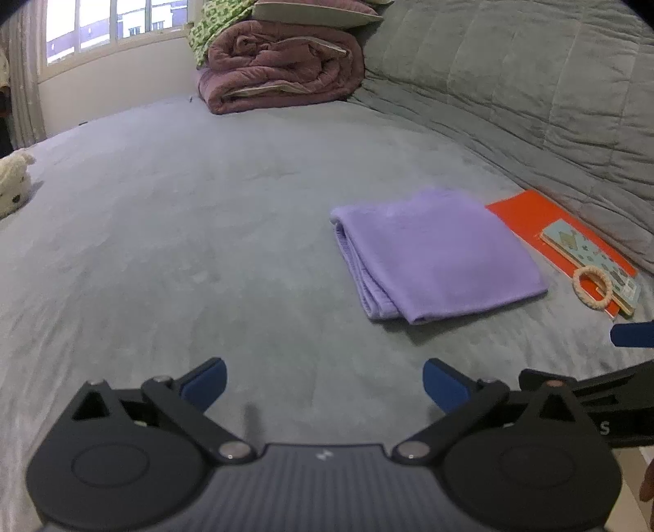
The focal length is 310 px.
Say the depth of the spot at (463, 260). 25.2 centimetres
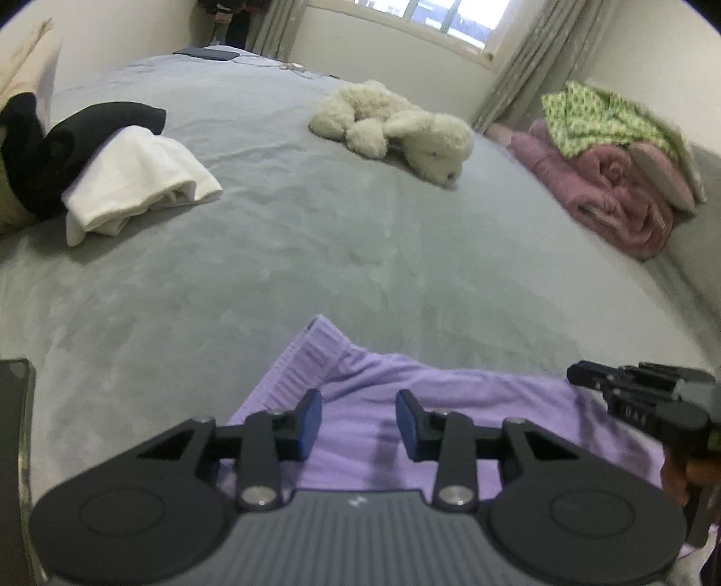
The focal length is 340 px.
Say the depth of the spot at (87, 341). 14.1 centimetres
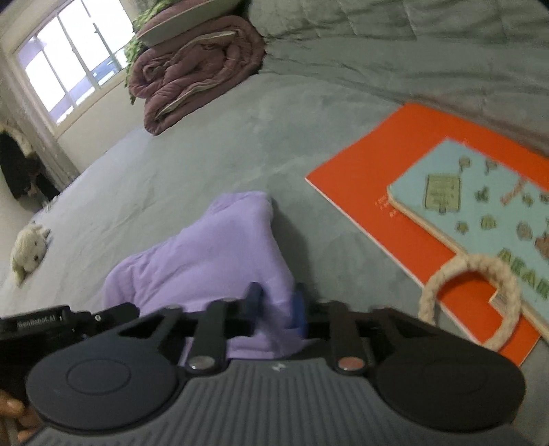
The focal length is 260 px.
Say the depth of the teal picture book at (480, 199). 12.5 centimetres
